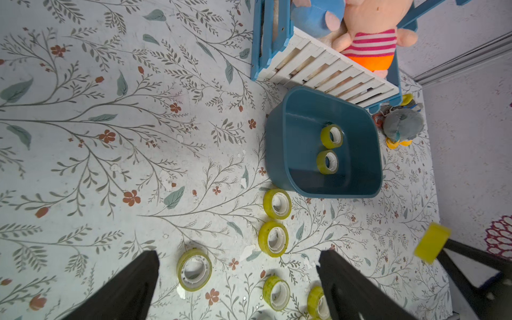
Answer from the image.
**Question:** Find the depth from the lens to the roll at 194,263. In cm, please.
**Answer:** 24.2 cm

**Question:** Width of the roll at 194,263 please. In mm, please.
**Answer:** 47 mm

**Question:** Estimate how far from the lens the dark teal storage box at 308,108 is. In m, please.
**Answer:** 0.351 m

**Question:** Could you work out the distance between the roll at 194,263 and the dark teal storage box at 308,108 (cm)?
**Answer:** 31.6 cm

